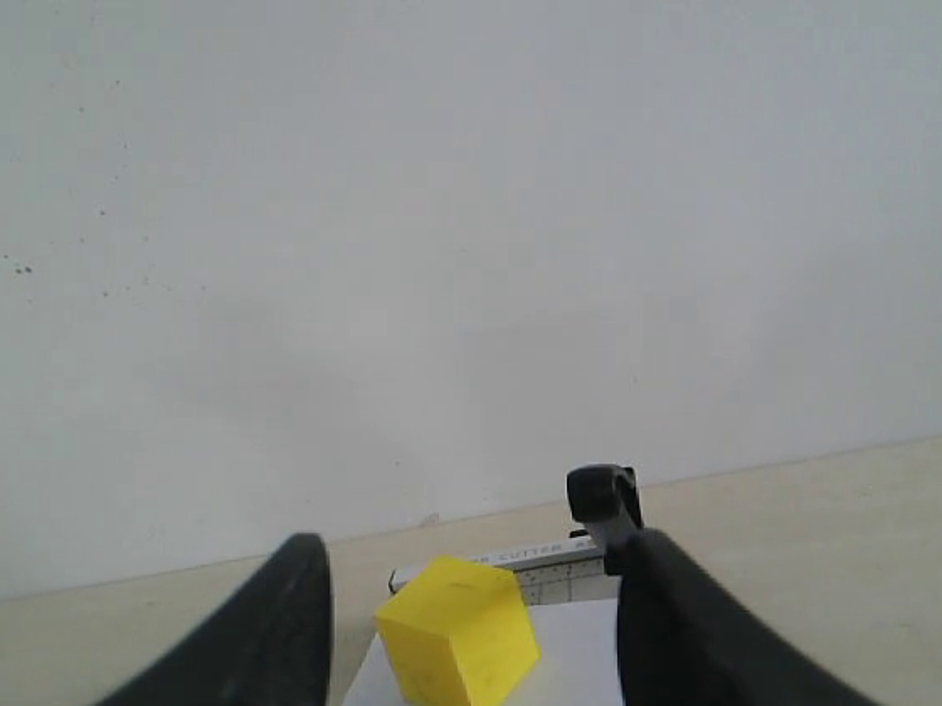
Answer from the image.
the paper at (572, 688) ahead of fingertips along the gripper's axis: 27 centimeters
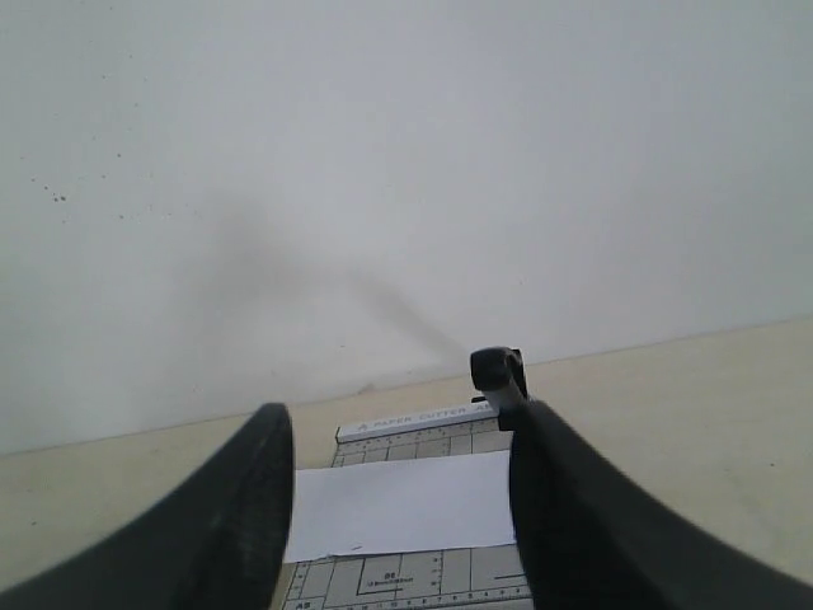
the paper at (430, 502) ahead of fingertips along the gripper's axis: 30 centimeters
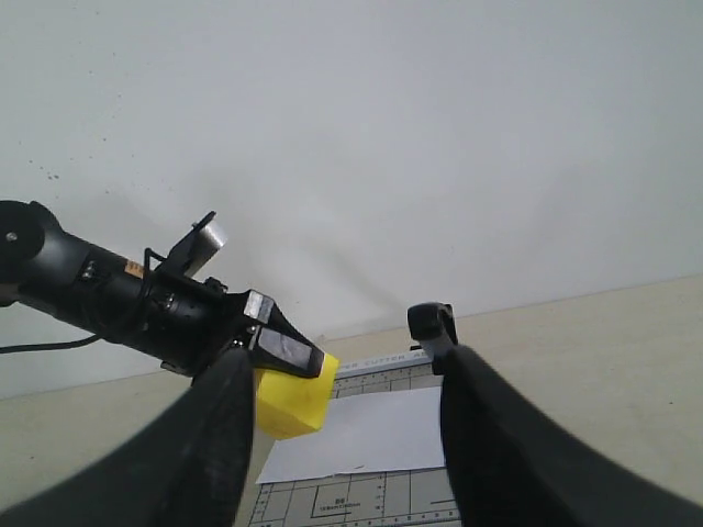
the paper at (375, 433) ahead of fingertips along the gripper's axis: 31 centimeters
